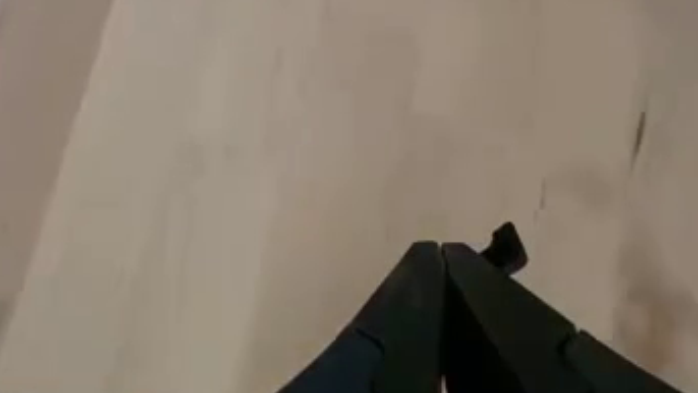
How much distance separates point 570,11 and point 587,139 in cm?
6.0

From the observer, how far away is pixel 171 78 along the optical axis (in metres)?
0.285

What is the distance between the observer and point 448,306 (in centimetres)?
8.7

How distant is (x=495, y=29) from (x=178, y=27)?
0.462 feet

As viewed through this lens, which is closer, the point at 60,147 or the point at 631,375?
the point at 631,375

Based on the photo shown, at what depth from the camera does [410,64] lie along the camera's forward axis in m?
0.285

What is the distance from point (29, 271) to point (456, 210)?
175 millimetres

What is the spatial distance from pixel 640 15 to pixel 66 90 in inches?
10.05

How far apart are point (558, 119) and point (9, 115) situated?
0.236 meters

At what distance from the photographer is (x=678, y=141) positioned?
27.7cm

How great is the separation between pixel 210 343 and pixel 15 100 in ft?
0.443

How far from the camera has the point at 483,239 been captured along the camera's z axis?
270mm

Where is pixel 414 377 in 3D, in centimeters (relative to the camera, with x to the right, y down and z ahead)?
(0.6, 1.7, 6.4)

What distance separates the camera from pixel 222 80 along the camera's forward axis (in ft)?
0.932

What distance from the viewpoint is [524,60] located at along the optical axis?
0.285 meters

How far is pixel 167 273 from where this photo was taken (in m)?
0.268

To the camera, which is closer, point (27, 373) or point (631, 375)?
point (631, 375)

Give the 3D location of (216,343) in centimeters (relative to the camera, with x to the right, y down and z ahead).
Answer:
(-5.2, 5.7, 26.3)

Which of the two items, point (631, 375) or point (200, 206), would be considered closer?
point (631, 375)

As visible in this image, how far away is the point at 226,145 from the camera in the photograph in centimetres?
27.9

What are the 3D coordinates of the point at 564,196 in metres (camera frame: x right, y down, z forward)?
(0.090, 0.000, 0.273)
